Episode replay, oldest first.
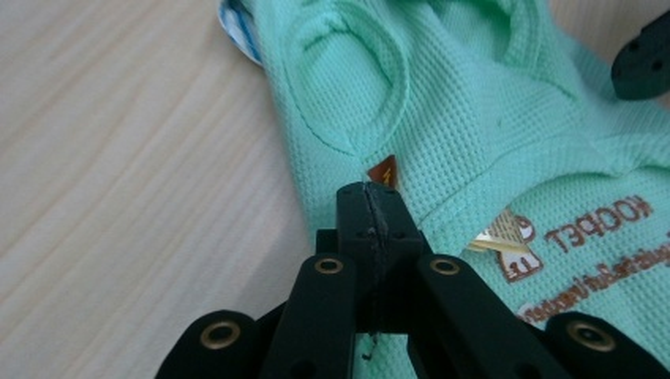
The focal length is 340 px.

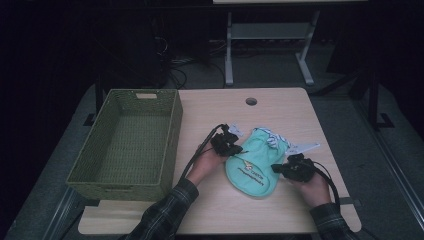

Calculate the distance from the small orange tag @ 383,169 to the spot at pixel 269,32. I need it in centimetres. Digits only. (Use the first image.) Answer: 7
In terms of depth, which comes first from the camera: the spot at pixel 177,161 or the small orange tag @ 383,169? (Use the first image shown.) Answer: small orange tag @ 383,169
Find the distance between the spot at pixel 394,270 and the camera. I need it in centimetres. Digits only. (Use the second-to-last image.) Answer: 8
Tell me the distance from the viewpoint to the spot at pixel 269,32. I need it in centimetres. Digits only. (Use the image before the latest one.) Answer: 14
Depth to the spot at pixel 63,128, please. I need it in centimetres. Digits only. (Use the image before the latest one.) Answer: 15
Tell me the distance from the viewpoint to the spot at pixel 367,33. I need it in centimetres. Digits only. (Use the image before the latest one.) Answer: 16
